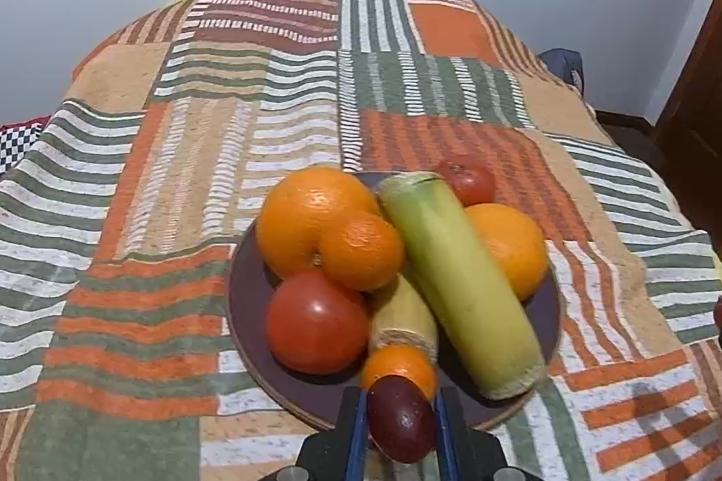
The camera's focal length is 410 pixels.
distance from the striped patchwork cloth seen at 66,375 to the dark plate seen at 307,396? 14.1cm
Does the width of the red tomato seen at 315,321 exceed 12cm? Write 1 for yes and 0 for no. 0
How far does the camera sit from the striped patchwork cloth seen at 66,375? 16.5cm
